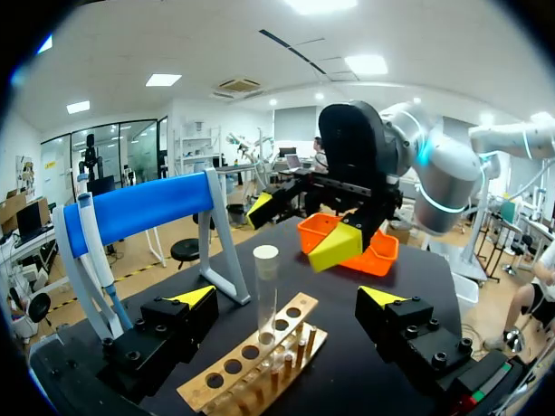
distance camera to pixel (382, 156): 0.172 metres
camera-to-tube at (265, 301) distance: 0.175 metres
depth reading for pixel (303, 177): 0.222 metres
pixel (226, 109) farther than pixel (257, 358) by: 4.680 metres
pixel (371, 99) vs pixel (272, 287) nearer camera: Pixel (272, 287)
